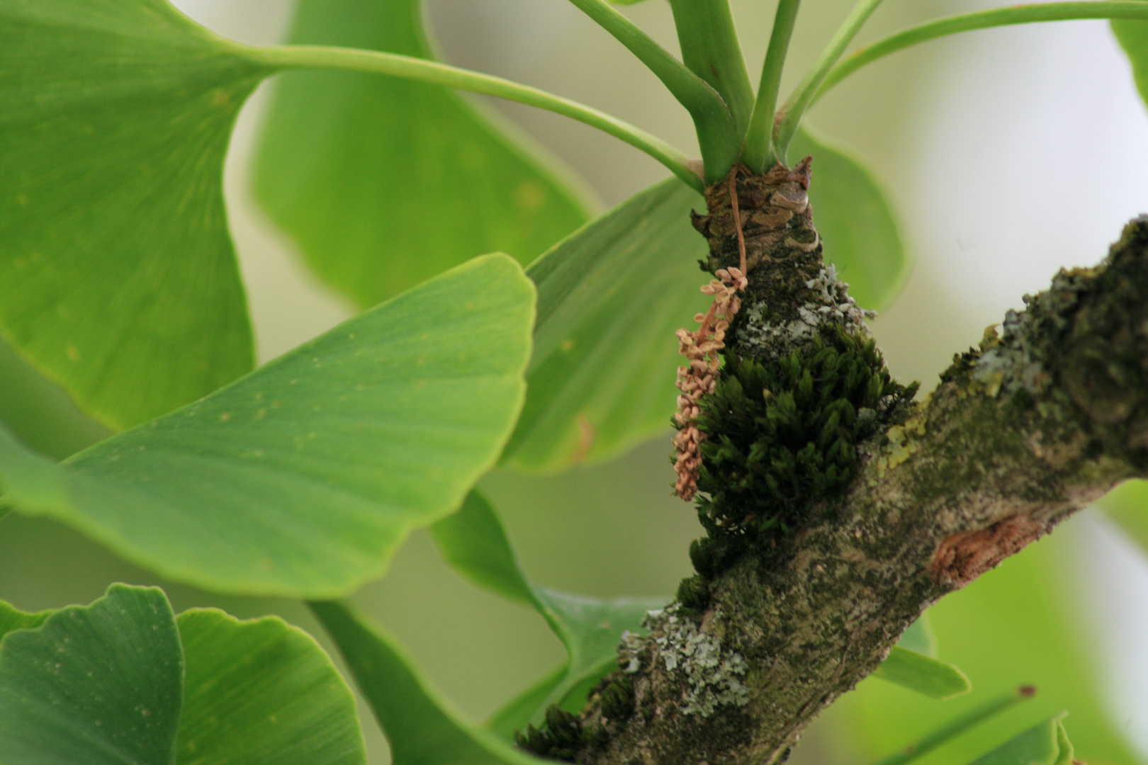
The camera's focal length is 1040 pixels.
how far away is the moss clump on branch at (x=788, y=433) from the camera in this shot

Approximately 8.5 cm.

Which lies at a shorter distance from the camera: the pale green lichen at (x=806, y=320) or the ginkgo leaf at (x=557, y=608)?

The pale green lichen.

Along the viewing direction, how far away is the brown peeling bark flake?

Approximately 8.0 cm.

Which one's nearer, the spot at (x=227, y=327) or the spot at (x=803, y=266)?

The spot at (x=803, y=266).

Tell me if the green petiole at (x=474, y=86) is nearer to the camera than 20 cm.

Yes.

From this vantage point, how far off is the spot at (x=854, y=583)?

Approximately 8.2 cm.

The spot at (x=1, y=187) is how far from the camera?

Approximately 10.1 cm.

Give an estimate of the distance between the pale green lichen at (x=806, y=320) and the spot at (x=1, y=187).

Approximately 7.7 cm.

